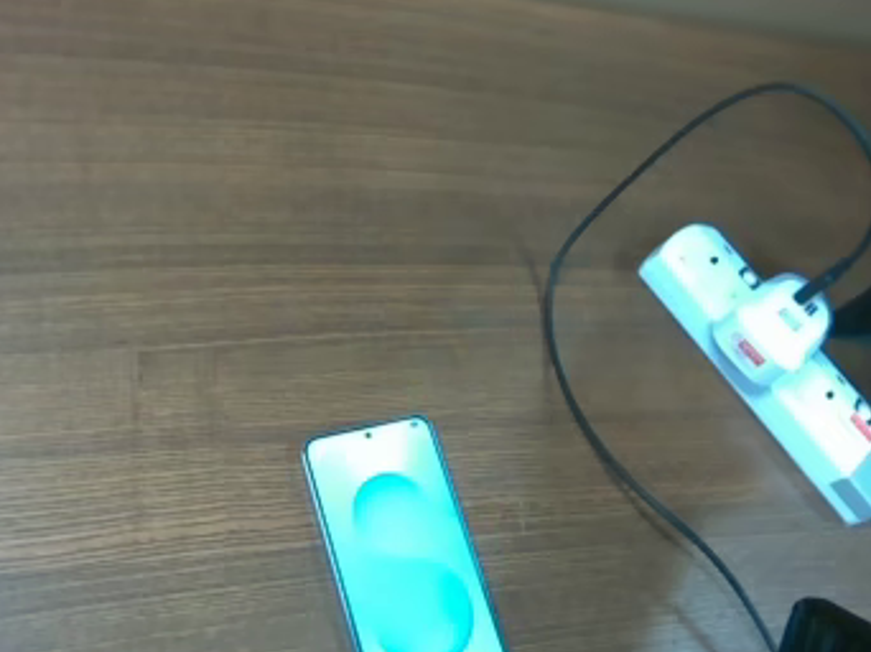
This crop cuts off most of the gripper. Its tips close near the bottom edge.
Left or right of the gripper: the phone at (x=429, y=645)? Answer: right
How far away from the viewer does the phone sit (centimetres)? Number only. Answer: 38.5
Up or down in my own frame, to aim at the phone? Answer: down
